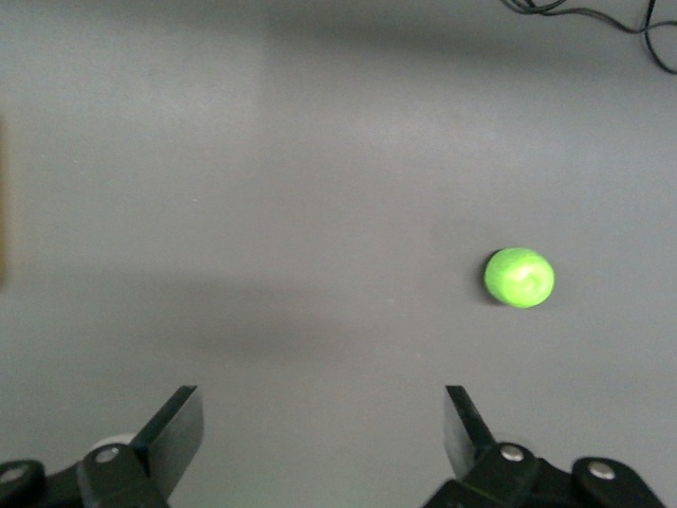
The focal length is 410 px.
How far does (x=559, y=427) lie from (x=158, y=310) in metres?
0.584

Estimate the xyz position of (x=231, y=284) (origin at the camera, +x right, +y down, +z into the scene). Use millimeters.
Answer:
(-148, 38, 552)

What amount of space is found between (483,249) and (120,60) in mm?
518

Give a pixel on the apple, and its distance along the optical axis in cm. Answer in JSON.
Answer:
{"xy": [520, 276], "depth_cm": 46.6}

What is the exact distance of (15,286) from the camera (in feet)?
1.846

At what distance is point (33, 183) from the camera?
0.536 m

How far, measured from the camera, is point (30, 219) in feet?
1.788

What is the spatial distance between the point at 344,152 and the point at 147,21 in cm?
28.8

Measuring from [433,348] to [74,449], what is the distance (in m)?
0.550

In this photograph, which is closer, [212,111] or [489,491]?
[489,491]

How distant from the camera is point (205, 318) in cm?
56.2

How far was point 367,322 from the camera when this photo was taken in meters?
0.555

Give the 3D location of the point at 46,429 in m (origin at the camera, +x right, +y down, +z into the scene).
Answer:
(-0.437, 0.257, 0.600)

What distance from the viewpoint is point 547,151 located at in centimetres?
50.8

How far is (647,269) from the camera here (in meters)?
0.529

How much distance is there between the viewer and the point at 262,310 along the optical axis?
557 millimetres

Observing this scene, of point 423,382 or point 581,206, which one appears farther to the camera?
point 423,382

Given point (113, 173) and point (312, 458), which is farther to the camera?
point (312, 458)
